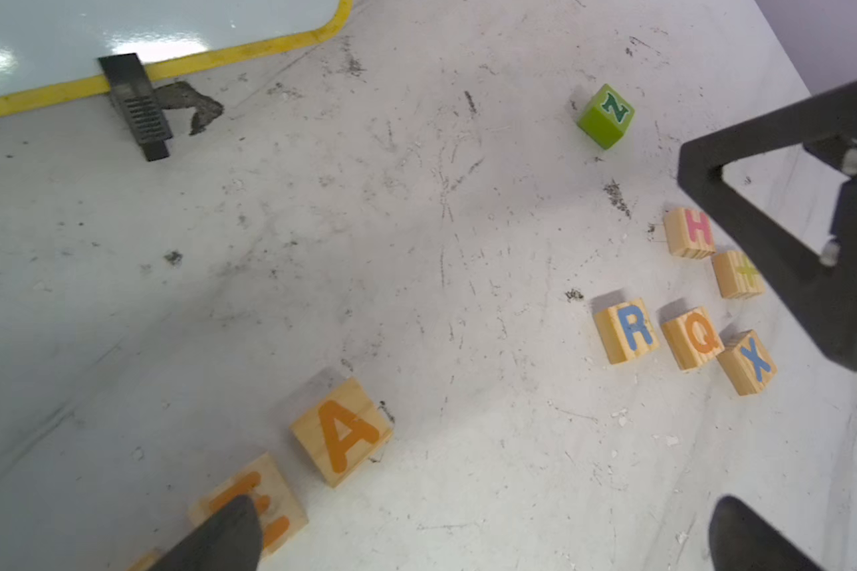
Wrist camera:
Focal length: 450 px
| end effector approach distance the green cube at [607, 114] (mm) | 259 |
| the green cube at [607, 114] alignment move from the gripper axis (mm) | 80 to the right; 38 up |
